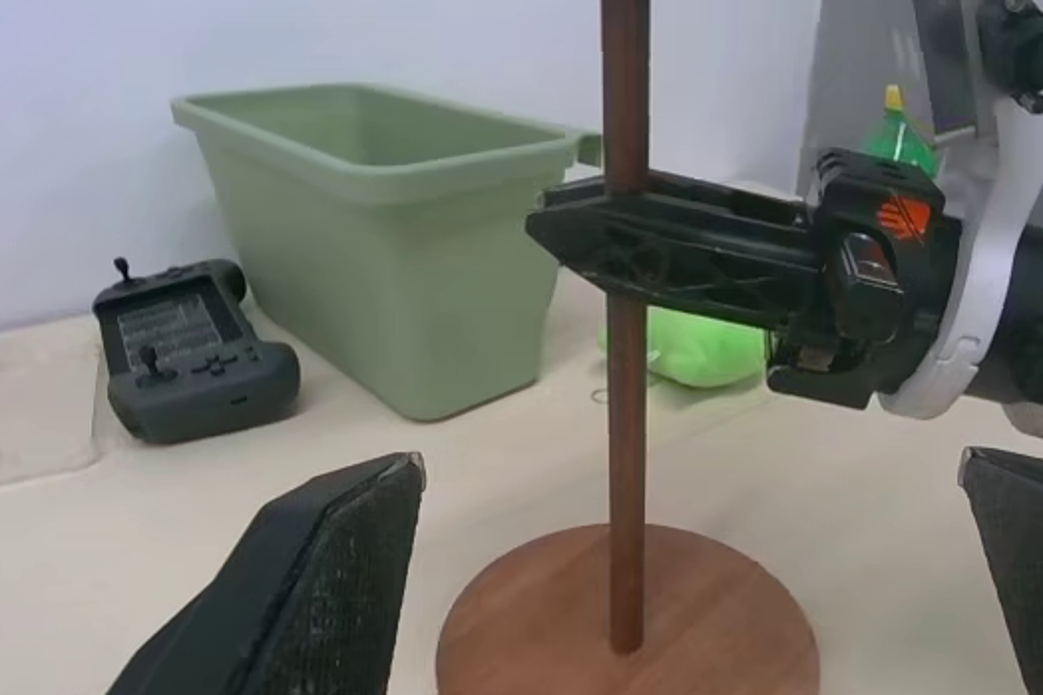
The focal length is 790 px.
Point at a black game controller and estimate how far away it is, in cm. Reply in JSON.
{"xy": [184, 343], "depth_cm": 46.4}
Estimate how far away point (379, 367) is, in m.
0.439
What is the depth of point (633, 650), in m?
0.285
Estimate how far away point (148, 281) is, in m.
0.534
